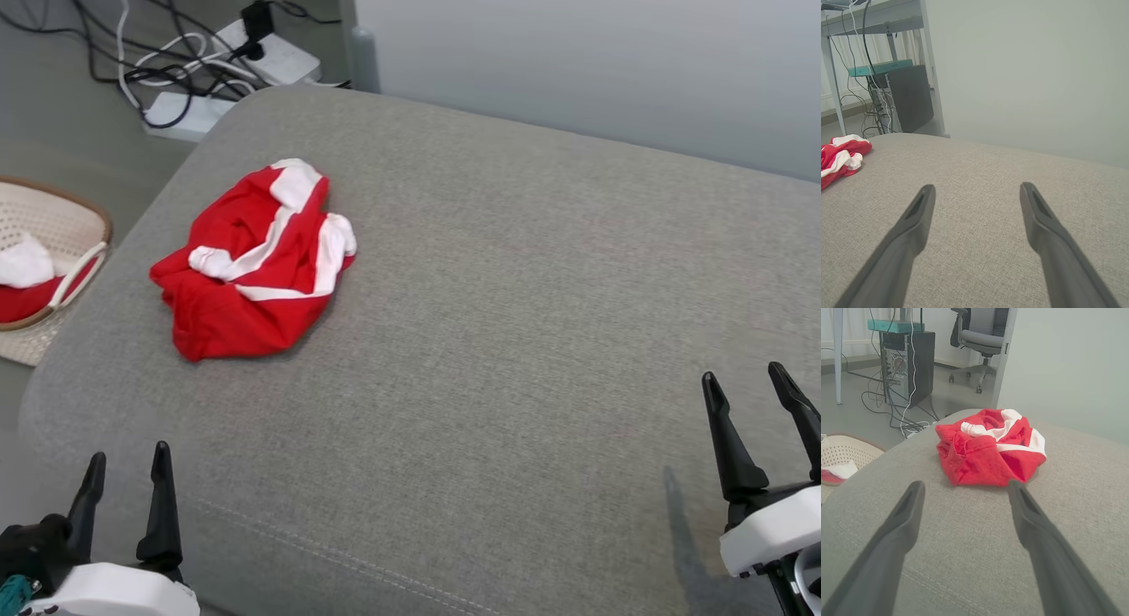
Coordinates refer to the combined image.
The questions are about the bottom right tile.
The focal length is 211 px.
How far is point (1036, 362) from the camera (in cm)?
74.2
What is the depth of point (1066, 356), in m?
0.691
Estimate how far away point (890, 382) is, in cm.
138.7
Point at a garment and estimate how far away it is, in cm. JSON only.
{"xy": [991, 447], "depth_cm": 26.5}
